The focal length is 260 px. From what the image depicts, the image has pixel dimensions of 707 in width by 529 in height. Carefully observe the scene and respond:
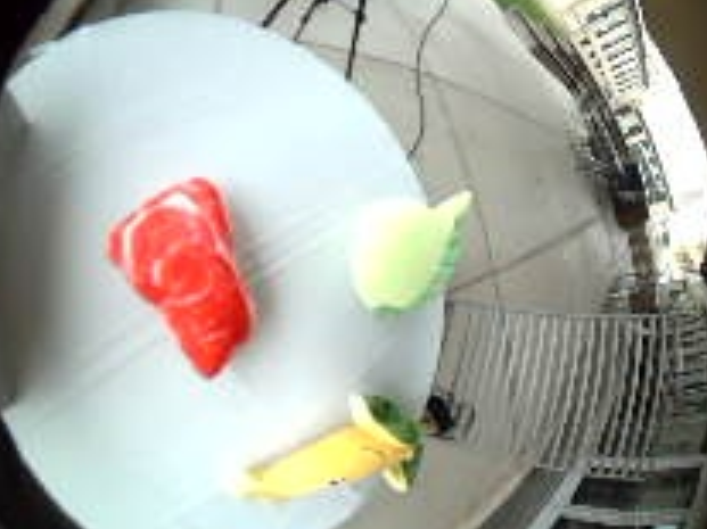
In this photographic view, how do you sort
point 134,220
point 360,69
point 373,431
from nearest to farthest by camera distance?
point 134,220 < point 373,431 < point 360,69

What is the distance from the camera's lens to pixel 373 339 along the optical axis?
0.303 meters

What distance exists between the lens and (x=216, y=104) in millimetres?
252

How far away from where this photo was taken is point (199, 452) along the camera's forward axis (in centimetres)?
19.8

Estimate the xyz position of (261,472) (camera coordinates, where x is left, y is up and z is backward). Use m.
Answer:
(0.099, -0.224, -0.217)

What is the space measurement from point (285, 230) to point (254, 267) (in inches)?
2.06

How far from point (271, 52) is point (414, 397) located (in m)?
0.524

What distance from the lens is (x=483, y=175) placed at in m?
1.718

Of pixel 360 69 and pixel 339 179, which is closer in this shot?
pixel 339 179

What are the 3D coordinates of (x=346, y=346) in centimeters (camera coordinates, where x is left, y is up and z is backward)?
(0.8, -9.4, -28.6)

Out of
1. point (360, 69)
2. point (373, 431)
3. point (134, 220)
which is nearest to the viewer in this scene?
point (134, 220)

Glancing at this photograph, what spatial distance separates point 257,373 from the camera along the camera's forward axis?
0.786 feet

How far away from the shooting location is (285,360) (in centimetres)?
25.4

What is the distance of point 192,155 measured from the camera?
23.6cm

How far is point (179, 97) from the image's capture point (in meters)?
0.231

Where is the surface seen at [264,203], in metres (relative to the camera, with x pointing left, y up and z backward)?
(0.096, 0.067, -0.267)

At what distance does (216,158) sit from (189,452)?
31.2 cm

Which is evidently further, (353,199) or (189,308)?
(353,199)

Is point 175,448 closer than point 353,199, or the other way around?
point 175,448

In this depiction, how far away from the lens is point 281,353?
0.254m

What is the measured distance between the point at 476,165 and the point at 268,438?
198.7cm

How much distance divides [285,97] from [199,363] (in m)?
0.321

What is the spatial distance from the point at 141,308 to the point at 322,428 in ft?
0.751
